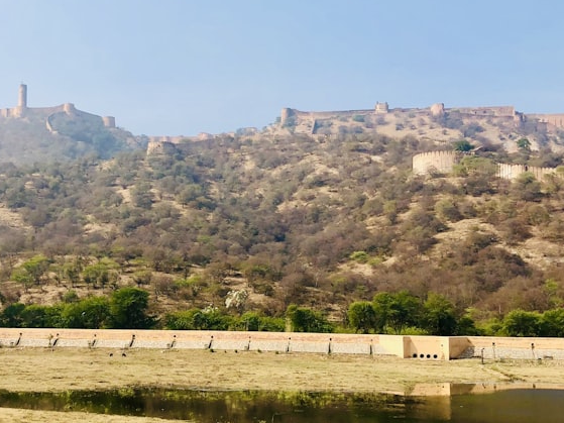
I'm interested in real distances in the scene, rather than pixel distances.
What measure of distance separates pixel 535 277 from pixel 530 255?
8476mm

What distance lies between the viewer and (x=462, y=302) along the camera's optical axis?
223 ft

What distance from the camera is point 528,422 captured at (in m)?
29.2

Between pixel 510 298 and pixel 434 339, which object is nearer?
pixel 434 339

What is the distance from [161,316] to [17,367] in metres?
20.9

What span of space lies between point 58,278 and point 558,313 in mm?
51289

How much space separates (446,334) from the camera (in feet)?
176

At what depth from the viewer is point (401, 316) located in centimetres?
5435

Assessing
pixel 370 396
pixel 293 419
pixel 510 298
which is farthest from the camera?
pixel 510 298

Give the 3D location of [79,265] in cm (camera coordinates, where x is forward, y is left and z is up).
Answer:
(7696, 2442, -648)

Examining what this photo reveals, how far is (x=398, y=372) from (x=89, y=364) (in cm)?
2027

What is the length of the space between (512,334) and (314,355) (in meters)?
15.3

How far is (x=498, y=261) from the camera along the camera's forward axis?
75.8 m

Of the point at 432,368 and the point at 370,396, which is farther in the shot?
the point at 432,368

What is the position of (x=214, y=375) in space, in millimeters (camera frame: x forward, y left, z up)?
(40601, 4241, -10197)

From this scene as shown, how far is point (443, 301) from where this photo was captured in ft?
183

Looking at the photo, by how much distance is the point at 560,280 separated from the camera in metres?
67.0

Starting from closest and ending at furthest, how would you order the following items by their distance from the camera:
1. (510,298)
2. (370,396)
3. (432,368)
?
(370,396) < (432,368) < (510,298)

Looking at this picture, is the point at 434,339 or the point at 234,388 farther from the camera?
the point at 434,339

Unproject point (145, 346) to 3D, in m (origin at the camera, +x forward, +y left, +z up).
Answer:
(50.54, 10.68, -10.62)

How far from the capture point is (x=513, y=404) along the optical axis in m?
33.5

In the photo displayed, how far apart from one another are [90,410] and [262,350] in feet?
71.6

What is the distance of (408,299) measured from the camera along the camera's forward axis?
55.2 m
